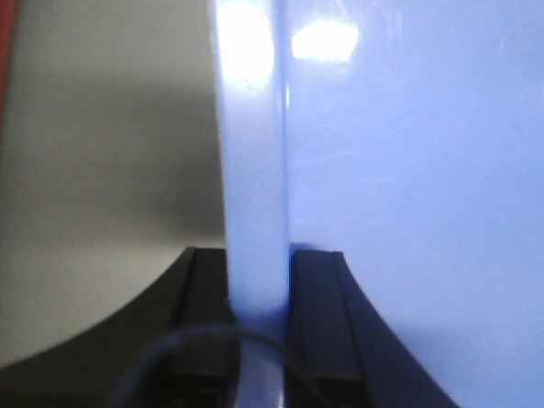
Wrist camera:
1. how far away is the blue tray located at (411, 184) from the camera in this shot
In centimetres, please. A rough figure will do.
15 centimetres
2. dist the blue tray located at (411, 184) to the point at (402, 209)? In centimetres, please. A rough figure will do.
1 centimetre
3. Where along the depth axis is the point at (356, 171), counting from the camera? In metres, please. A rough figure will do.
0.15 metres
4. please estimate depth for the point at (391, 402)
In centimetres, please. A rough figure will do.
7 centimetres
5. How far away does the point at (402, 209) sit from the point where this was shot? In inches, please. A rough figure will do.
6 inches
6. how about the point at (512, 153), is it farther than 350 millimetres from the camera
no
